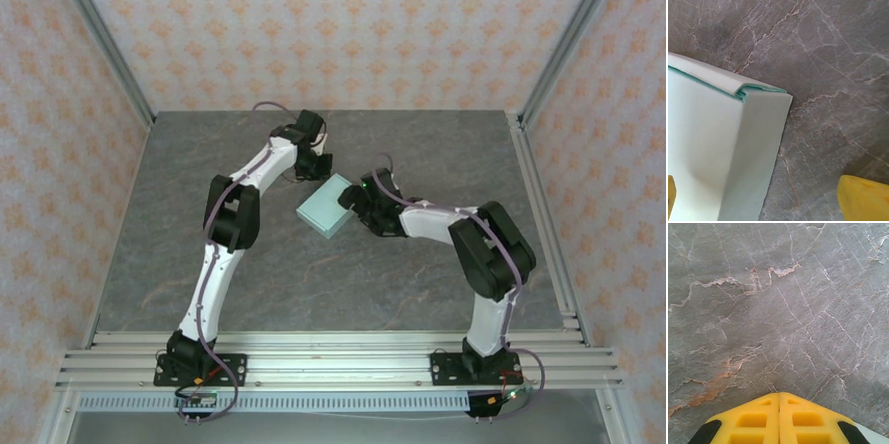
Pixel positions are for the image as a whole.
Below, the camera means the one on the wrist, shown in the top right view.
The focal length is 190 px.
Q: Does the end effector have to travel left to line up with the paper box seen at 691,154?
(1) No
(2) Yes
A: 2
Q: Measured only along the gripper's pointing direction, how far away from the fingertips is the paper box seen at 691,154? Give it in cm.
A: 1.1 cm.
